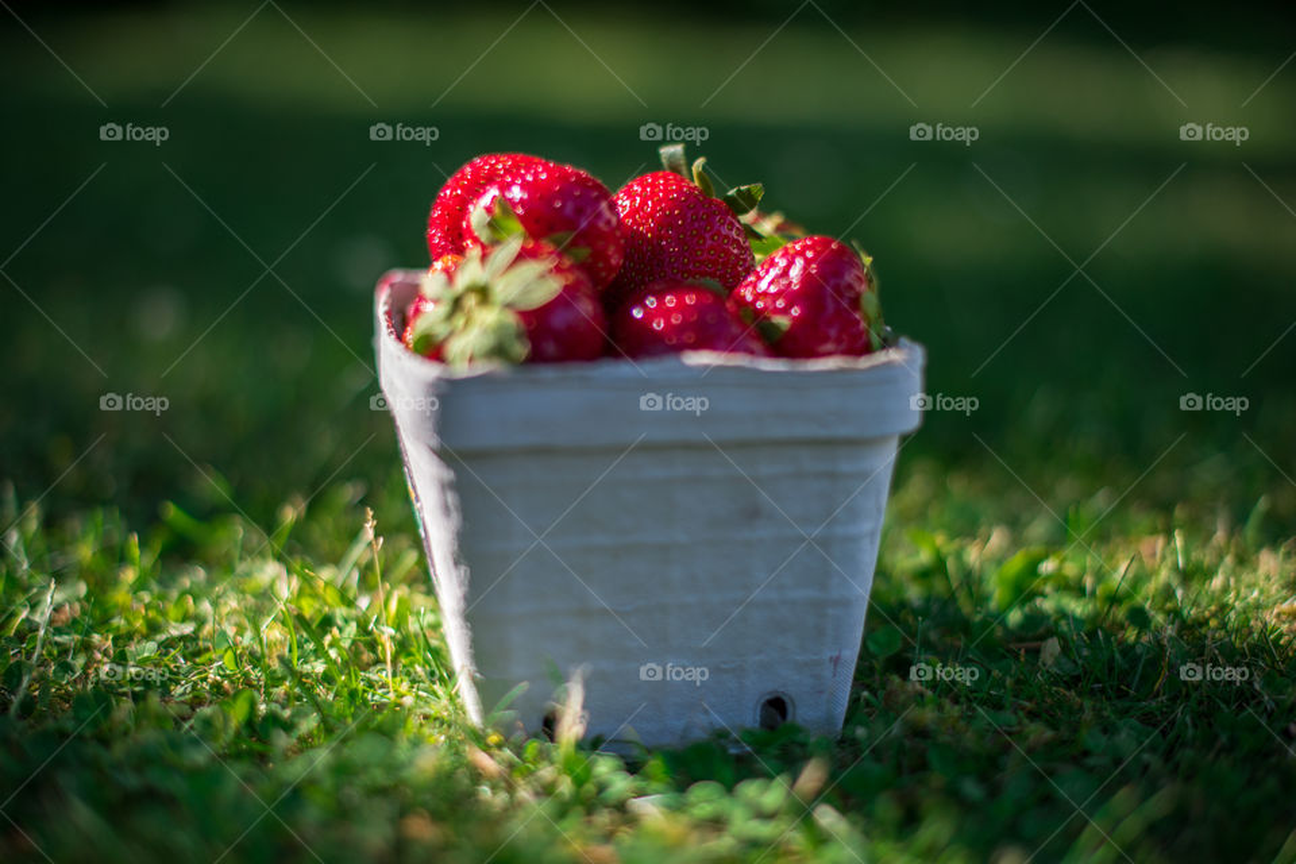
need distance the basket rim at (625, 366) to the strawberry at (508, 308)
2.6 cm
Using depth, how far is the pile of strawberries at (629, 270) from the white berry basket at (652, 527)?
6.7 cm
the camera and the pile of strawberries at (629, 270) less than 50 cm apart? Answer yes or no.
yes
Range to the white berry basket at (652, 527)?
36.2 cm
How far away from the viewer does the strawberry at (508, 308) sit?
34.8 cm
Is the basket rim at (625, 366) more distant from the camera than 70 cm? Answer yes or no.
no
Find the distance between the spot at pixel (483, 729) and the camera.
37.7 cm
